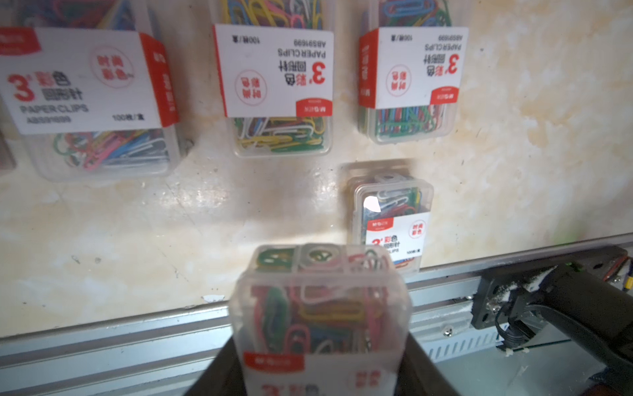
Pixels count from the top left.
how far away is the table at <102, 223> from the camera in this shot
Approximately 13 centimeters.
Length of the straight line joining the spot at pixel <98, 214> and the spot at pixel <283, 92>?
~12 centimeters
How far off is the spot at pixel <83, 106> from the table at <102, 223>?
I'd say 7 centimeters.
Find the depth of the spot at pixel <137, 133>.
Roughly 10 centimeters from the viewpoint.
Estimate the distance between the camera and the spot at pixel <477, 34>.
14 centimeters or so.
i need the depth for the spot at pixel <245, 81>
It's roughly 10 centimeters from the lens.
